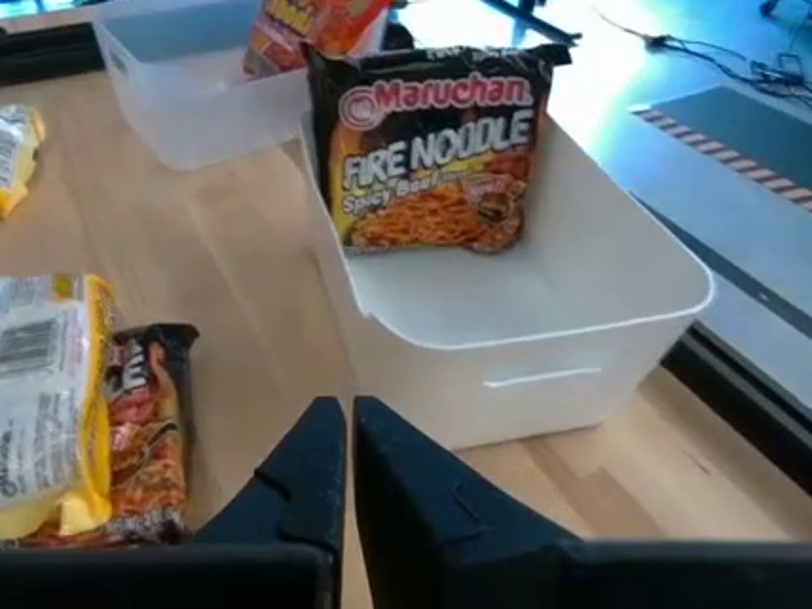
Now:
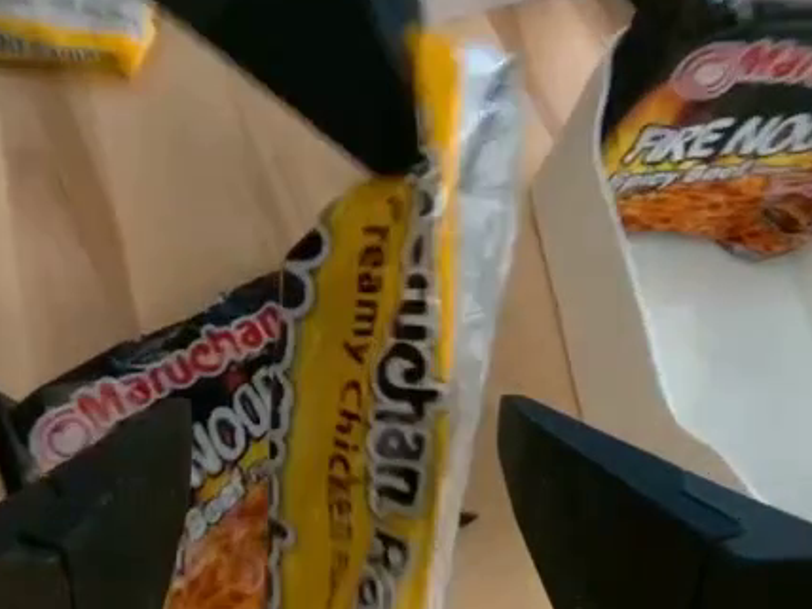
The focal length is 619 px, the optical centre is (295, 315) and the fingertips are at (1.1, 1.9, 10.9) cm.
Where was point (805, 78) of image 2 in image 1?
[431, 103]
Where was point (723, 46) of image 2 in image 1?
[357, 89]
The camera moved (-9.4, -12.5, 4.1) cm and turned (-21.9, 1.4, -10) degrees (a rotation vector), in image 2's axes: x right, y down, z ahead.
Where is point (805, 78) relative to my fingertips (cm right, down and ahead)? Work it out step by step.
Same point in image 1: (431, 103)
Lens distortion: small
With the camera's turn undone = (431, 103) rotated by (21.9, -1.4, 10) degrees = (512, -179)
Disparity in x = 512 - 805 = -293 px
Pixels from centre = 512 - 295 = 217 px
Depth = (focal length * move right - pixels from centre * move ahead) / disparity = (619 * (-9.4) - 217 * 4.1) / (-293) = (-5818.6 - 889.7) / (-293) = -6708.3 / (-293) = 22.9 cm
Right of the camera: about 19.1 cm
Down from the camera: about -8.9 cm
Offset = (right, down, depth) - fingertips = (19.1, -8.9, 22.9) - (1.1, 1.9, 10.9) = (18.0, -10.8, 12.0) cm
Would closing now pinch that exact spot? no
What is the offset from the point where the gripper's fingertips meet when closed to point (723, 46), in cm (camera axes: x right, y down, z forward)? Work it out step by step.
Same point in image 1: (357, 89)
Lens distortion: small
With the camera's turn undone = (357, 89) rotated by (21.9, -1.4, 10) degrees = (428, -220)
Disparity in x = 428 - 723 = -295 px
Pixels from centre = 428 - 295 = 133 px
Depth = (focal length * move right - pixels from centre * move ahead) / disparity = (619 * (-9.4) - 133 * 4.1) / (-295) = (-5818.6 - 545.3) / (-295) = -6363.9 / (-295) = 21.6 cm
Right of the camera: about 15.1 cm
Down from the camera: about -9.5 cm
Offset = (right, down, depth) - fingertips = (15.1, -9.5, 21.6) - (1.1, 1.9, 10.9) = (14.0, -11.4, 10.7) cm
Would closing now pinch that exact spot? no
